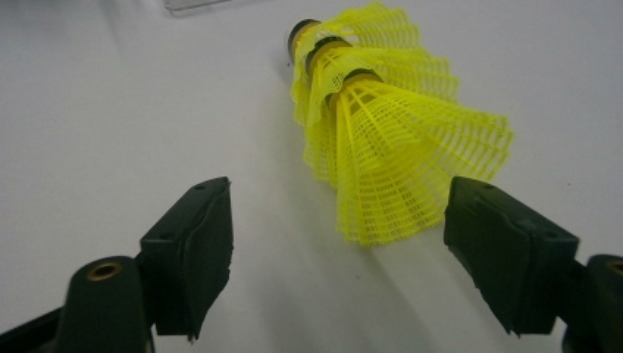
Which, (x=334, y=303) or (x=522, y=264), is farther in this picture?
(x=334, y=303)

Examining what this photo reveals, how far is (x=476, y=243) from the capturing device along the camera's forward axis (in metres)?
0.08

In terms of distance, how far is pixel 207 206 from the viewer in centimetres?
7.6

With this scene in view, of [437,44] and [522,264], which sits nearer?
[522,264]

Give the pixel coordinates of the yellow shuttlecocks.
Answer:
[397,147]

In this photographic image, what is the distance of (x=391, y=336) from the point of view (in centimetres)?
11.2

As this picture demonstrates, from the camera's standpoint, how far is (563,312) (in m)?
0.06

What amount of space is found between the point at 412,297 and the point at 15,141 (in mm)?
197

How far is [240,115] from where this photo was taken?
0.17 meters

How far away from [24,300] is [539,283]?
16.0cm

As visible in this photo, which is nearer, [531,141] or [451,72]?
[531,141]

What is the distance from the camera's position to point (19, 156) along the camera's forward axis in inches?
5.95

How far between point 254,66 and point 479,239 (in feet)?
0.52

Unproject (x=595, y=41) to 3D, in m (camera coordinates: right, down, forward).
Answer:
(0.196, -0.092, 0.219)

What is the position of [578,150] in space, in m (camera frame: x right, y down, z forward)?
(0.138, -0.013, 0.163)

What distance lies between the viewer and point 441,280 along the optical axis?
123mm

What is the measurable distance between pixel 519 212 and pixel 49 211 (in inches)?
6.74

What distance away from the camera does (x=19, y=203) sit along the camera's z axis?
0.450 feet
